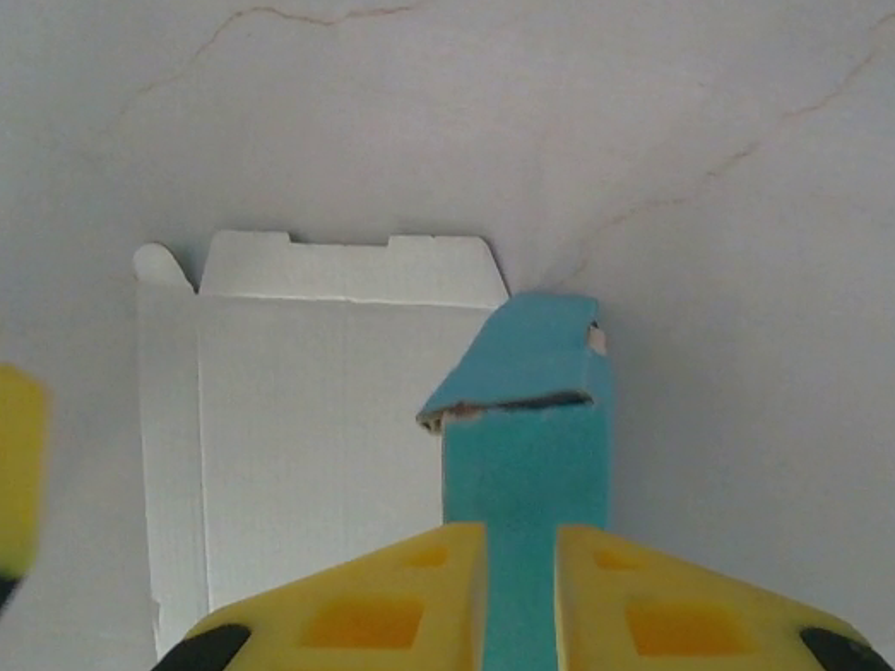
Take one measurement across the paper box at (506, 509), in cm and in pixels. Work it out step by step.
Real span ≈ 2.7 cm
Edges: (444, 509), (608, 509)
Span in the image = 608 − 444 = 164 px
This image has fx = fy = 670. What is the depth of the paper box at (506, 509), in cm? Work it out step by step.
Depth = focal length × real span / span in the image = 670 × 2.7 / 164 = 11.0 cm
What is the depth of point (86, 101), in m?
0.27
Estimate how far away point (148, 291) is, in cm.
27.1
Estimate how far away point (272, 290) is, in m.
0.26
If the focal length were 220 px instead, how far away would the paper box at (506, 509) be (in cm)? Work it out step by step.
Depth = focal length × real span / span in the image = 220 × 2.7 / 164 = 3.6 cm
